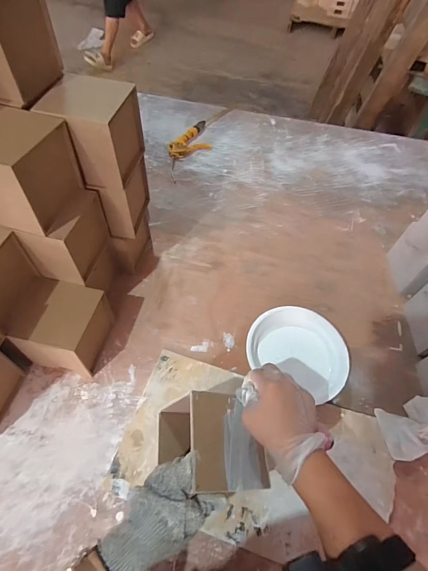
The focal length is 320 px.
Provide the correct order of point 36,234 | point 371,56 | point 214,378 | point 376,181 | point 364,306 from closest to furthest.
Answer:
point 36,234
point 214,378
point 364,306
point 376,181
point 371,56

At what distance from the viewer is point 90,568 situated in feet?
0.95

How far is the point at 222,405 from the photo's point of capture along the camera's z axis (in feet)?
1.36

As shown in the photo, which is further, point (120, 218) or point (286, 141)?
point (286, 141)

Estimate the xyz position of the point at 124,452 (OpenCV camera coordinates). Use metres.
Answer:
(-0.138, 0.257, 0.484)

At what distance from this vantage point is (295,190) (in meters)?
0.86

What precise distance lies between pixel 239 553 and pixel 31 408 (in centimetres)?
38.2

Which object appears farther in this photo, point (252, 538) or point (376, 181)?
point (376, 181)

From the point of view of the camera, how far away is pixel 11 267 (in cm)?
45.4

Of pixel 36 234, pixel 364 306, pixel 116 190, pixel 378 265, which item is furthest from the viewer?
pixel 378 265

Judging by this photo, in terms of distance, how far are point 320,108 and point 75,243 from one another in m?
2.42

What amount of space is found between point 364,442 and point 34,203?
23.65 inches

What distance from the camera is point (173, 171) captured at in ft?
2.85

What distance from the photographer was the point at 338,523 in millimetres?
294

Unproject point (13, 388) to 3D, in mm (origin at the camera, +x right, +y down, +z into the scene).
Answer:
(-332, 171, 522)

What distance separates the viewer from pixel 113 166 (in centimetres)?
46.6

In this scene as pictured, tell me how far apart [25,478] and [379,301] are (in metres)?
0.71

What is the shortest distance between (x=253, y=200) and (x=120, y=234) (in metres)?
0.39

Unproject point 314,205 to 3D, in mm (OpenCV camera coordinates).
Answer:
(269, -216, 846)

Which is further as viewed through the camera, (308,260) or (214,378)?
(308,260)

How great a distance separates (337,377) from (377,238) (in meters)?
0.42

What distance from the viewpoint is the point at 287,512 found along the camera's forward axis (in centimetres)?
45.4

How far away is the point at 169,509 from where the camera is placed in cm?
32.2
